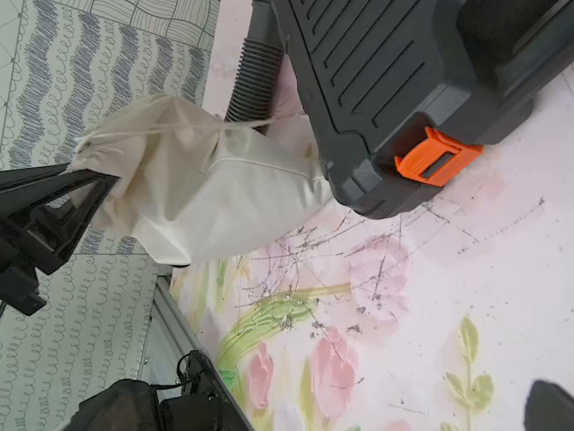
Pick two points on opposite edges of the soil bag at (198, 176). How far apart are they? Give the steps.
Physical size ≈ 14.4 cm
Edges: (173, 96), (225, 258)
Size in the image = √((225 − 173)² + (258 − 96)²) = 170 px
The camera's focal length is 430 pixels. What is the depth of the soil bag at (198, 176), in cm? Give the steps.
Depth = focal length × physical size / size in the image = 430 × 14.4 / 170 = 36.4 cm
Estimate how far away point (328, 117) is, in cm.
30.0
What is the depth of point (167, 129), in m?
0.354
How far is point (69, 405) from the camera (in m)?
0.736
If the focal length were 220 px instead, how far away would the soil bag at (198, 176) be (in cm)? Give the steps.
Depth = focal length × physical size / size in the image = 220 × 14.4 / 170 = 18.6 cm
